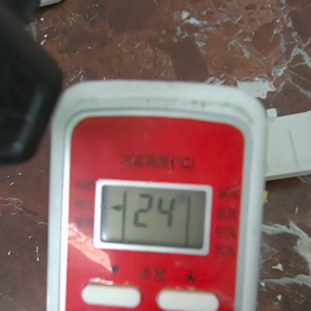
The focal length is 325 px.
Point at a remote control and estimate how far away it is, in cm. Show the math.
Location: (152, 282)
Opposite edges: (47, 278), (257, 284)
Size in pixels = √((257 − 47)² + (284 − 278)²) = 210 px
Physical size ≈ 5.2 cm
Depth = focal length × physical size ÷ size in pixels = 325 × 5.2 ÷ 210 = 8.0 cm
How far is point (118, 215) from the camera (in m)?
0.079
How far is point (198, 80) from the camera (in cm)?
20.5
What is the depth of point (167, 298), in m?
0.078
